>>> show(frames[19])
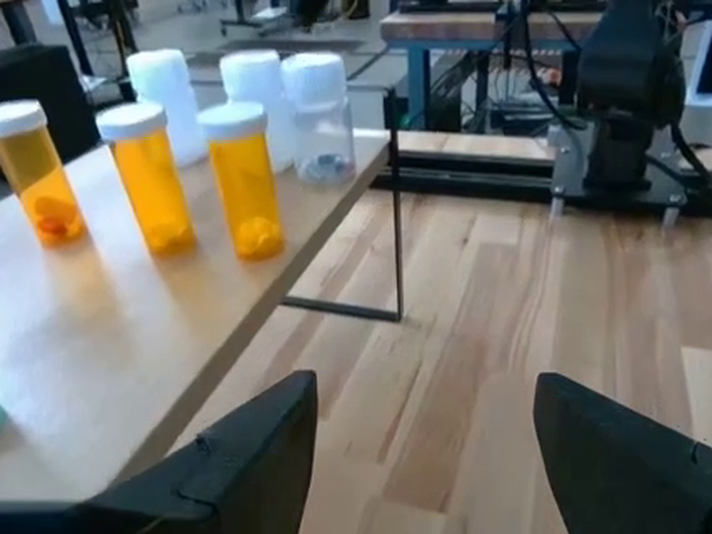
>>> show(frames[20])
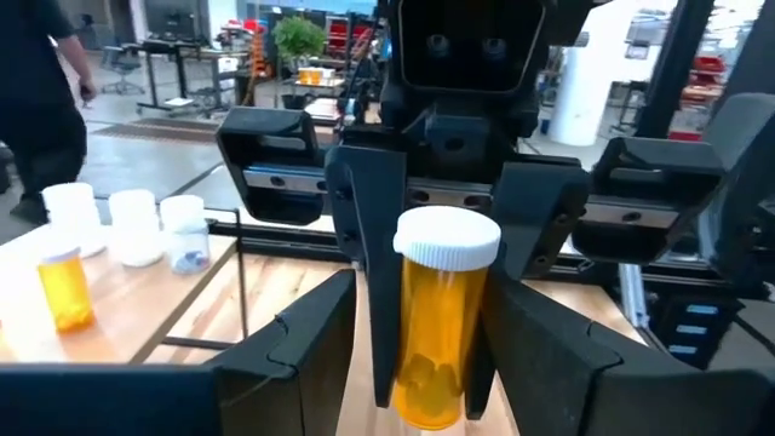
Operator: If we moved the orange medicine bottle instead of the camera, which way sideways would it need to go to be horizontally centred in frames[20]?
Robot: Right
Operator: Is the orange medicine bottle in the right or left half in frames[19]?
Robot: Left
